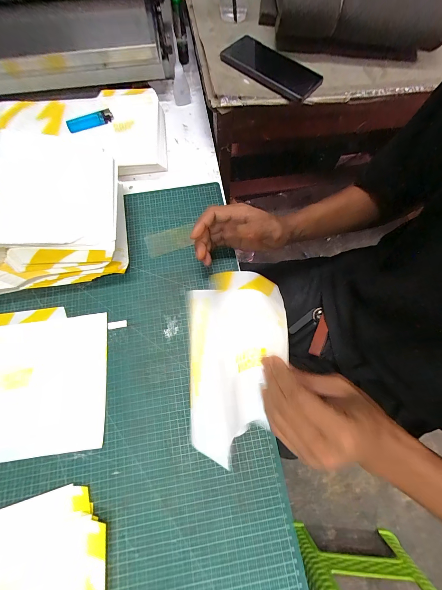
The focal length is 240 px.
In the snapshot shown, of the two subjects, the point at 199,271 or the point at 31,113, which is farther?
the point at 31,113

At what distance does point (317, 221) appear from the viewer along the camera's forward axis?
0.35 meters

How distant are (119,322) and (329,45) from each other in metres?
0.60

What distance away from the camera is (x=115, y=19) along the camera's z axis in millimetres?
538

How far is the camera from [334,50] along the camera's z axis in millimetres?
425

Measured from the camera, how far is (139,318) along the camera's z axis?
1.157 feet

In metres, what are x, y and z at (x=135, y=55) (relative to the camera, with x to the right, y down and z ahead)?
(-0.167, -0.468, 0.463)

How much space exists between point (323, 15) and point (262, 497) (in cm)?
74.9

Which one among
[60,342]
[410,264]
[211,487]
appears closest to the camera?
[211,487]

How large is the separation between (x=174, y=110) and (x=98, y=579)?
74.7cm

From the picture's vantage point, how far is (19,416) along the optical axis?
0.31 metres

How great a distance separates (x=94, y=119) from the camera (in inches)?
17.70

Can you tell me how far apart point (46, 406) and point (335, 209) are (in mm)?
492

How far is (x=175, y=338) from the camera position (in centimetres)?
34.1

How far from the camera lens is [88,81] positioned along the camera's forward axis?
503 mm

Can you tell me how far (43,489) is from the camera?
0.28 metres

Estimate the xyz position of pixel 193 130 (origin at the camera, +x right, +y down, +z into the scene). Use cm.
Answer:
(-5.7, -34.3, 49.1)

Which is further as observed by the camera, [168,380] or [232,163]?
[232,163]

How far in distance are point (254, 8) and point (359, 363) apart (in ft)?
2.45

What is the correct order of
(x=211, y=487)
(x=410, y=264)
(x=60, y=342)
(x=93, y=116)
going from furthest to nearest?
1. (x=93, y=116)
2. (x=410, y=264)
3. (x=60, y=342)
4. (x=211, y=487)

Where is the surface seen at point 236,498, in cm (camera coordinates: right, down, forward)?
(1.8, 23.9, 27.7)

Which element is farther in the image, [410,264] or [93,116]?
[93,116]

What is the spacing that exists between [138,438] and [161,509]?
80 mm
